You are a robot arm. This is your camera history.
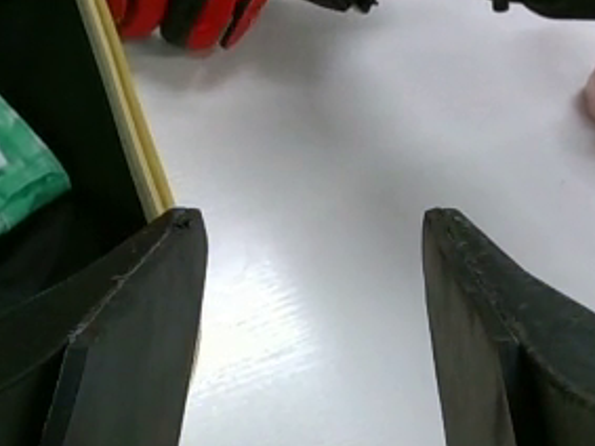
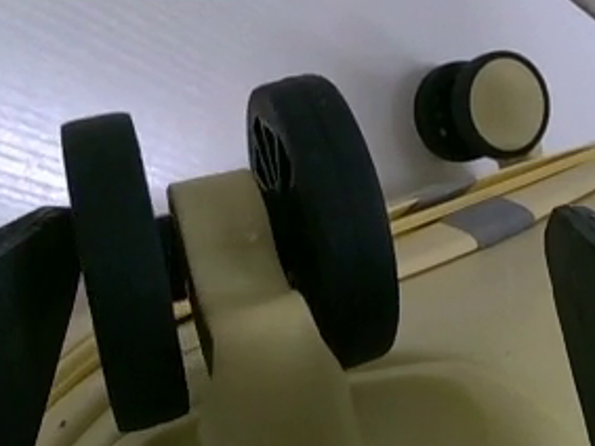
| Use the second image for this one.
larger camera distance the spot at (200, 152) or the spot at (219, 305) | spot at (200, 152) |
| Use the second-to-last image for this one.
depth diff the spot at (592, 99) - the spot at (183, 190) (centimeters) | 16.4 |
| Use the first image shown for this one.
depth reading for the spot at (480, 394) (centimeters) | 9.2 |
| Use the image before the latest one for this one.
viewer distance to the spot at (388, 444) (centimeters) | 47.6 |
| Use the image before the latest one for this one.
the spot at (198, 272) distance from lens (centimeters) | 14.7 |
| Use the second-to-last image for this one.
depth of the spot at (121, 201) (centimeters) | 41.5 |
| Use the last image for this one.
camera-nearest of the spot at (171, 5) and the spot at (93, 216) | spot at (93, 216) |
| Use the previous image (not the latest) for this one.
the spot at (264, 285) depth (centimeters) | 50.0 |
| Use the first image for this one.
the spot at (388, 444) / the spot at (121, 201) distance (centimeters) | 20.3 |
